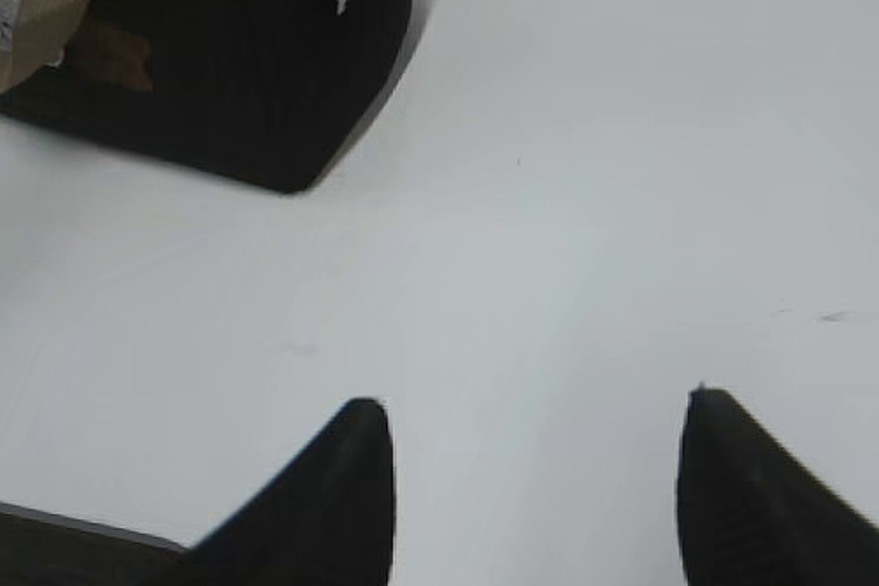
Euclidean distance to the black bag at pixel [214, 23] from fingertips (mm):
325
